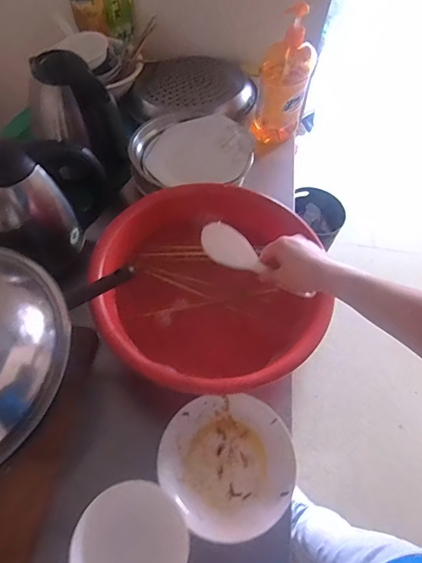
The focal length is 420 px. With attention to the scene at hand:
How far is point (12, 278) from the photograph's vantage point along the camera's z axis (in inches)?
21.95

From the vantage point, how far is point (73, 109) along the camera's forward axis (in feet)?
2.343

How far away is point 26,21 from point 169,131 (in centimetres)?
51.9

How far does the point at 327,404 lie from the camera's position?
54.49 inches

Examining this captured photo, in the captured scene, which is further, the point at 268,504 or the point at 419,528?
the point at 419,528

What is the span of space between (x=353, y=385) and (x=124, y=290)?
42.77 inches

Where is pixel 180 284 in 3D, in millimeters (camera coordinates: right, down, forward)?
(-47, 5, 658)

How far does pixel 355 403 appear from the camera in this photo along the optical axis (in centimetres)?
144.9

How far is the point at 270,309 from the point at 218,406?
18.6 centimetres

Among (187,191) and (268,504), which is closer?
(268,504)

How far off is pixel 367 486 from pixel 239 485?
88.9 centimetres

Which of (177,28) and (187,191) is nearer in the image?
(187,191)

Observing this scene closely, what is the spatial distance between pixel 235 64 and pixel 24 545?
0.987 metres

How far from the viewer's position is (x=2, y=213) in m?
0.590

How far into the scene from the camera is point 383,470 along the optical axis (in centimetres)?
127.2

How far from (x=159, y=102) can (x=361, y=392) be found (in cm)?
113.3

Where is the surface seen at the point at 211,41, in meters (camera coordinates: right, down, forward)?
(0.002, -0.549, 0.956)

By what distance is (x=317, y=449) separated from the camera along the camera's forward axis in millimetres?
1318

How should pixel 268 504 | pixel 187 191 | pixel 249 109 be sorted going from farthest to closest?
pixel 249 109 → pixel 187 191 → pixel 268 504

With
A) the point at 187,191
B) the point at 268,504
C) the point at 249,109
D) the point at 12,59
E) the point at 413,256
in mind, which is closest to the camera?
the point at 268,504

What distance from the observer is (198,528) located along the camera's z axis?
1.670 ft

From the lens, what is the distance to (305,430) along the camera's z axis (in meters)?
1.347

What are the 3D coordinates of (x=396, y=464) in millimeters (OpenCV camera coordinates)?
(561, 551, 1270)
